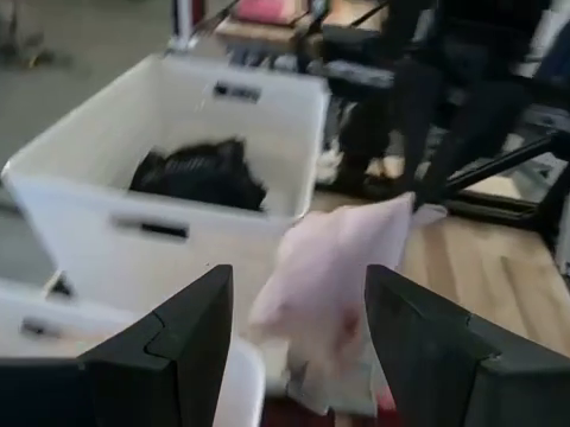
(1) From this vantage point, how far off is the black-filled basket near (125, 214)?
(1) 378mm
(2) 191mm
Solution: (1) 378mm
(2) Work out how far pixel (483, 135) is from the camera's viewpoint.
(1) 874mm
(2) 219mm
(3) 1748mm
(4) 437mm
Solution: (2) 219mm
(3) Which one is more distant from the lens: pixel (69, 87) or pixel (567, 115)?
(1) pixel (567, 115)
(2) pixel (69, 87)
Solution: (2) pixel (69, 87)
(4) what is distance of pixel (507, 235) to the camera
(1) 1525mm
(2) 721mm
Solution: (2) 721mm
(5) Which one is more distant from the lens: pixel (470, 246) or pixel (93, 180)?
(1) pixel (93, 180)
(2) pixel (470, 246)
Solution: (2) pixel (470, 246)
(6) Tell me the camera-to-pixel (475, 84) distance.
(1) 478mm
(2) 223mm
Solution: (2) 223mm
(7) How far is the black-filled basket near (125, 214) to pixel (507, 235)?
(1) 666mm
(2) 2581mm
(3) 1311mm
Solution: (1) 666mm
